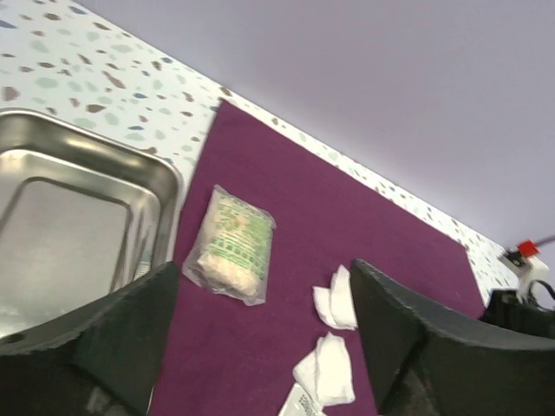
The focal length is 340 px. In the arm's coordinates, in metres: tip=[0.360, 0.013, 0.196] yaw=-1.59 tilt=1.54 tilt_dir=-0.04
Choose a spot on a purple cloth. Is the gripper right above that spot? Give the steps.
Purple cloth: pixel (234, 353)
Where the gripper would land: (146, 365)
Offset right in the image ≈ 0.076 m
Offset up in the image ≈ 0.022 m
Image right, in the arm's axes = (cos(yaw), sin(yaw)) = (cos(-1.59), sin(-1.59)) = (-0.019, -1.000)
Image up, in the arm's axes = (-sin(yaw), cos(yaw)) = (1.000, -0.019)
Move = offset right × image right + offset up × image up = 0.076 × (-0.019, -1.000) + 0.022 × (1.000, -0.019) = (0.021, -0.076) m
Target = tip + move = (0.360, 0.013) + (0.021, -0.076) = (0.381, -0.063) m
Distance to move = √(0.021² + (-0.076)²) = 0.079 m
Lined up (within 0.02 m)? 0.079 ≥ 0.02, so no
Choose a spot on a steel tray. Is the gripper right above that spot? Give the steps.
Steel tray: pixel (91, 204)
Where the gripper would land: (146, 365)
Offset right in the image ≈ -0.085 m
Offset up in the image ≈ 0.130 m
Image right, in the arm's axes = (cos(yaw), sin(yaw)) = (cos(-1.59), sin(-1.59)) = (-0.019, -1.000)
Image up, in the arm's axes = (-sin(yaw), cos(yaw)) = (1.000, -0.019)
Move = offset right × image right + offset up × image up = -0.085 × (-0.019, -1.000) + 0.130 × (1.000, -0.019) = (0.132, 0.083) m
Target = tip + move = (0.360, 0.013) + (0.132, 0.083) = (0.492, 0.096) m
Distance to move = √(0.132² + 0.083²) = 0.156 m
Lined up (within 0.02 m)? 0.156 ≥ 0.02, so no
